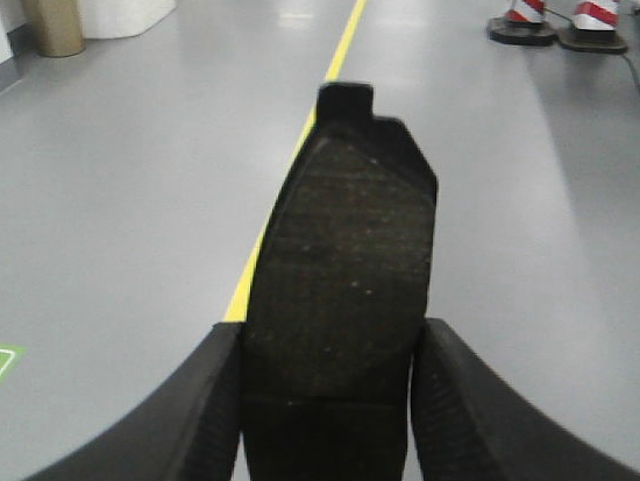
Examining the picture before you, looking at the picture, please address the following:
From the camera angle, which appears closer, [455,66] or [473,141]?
[473,141]

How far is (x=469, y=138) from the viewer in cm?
237.8

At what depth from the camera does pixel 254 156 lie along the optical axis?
221.7 cm

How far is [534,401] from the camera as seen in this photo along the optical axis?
1.367m

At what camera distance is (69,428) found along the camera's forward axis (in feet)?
4.230

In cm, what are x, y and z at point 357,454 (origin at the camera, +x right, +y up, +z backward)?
(1.0, -5.7, -15.5)

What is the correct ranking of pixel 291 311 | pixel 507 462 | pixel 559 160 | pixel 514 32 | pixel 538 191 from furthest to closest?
1. pixel 514 32
2. pixel 559 160
3. pixel 538 191
4. pixel 291 311
5. pixel 507 462

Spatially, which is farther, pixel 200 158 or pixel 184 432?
pixel 200 158

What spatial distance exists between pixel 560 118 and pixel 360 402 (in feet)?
8.773

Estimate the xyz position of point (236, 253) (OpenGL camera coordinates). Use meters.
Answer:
(-0.252, -0.039, -1.746)

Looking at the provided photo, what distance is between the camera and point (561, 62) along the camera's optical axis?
10.048ft

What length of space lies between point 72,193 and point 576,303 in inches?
65.60

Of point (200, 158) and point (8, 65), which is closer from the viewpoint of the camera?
point (200, 158)

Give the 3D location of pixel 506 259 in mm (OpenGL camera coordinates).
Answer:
(574, -57, -1769)

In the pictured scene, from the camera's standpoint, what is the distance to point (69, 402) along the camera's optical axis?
1.340m

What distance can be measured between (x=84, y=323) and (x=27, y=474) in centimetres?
42.0

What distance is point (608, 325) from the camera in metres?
1.553

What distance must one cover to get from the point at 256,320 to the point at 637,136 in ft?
8.731

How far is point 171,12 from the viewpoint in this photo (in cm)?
367.9

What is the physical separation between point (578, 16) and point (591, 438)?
8.835 ft

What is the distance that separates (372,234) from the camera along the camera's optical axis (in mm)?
130

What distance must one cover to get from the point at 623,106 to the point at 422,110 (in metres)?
0.927

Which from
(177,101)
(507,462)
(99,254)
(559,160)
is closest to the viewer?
(507,462)
